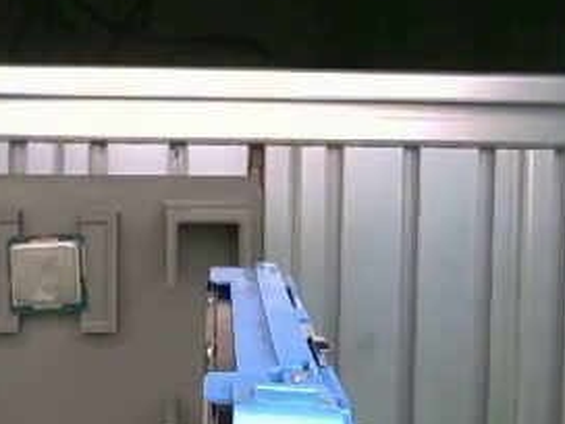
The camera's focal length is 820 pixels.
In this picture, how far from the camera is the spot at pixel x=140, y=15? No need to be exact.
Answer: 122 centimetres
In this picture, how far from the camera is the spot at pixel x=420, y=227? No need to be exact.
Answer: 43 centimetres
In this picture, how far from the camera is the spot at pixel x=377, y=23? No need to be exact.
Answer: 126 centimetres
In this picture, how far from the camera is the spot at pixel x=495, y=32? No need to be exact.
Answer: 129 centimetres
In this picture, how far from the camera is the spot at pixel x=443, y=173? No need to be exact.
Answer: 43 centimetres
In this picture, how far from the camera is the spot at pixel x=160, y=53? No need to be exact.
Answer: 123 centimetres
